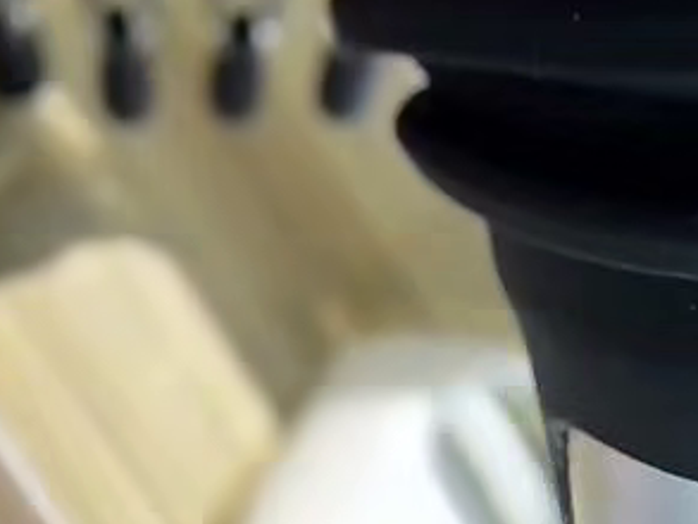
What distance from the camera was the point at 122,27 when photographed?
166 mm

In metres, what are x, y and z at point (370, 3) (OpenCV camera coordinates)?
(0.002, -0.026, 0.075)

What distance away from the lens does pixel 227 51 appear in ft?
0.586

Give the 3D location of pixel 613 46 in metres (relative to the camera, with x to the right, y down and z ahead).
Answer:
(0.020, -0.017, 0.063)

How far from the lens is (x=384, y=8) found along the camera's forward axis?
0.074m

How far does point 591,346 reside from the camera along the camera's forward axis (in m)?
0.094

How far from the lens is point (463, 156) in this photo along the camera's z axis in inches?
3.25

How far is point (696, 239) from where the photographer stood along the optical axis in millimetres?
69

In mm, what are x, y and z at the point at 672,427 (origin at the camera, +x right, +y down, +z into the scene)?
(36, 19, 94)

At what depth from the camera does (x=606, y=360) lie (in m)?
0.094

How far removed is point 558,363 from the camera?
99 millimetres

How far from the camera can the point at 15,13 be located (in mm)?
170
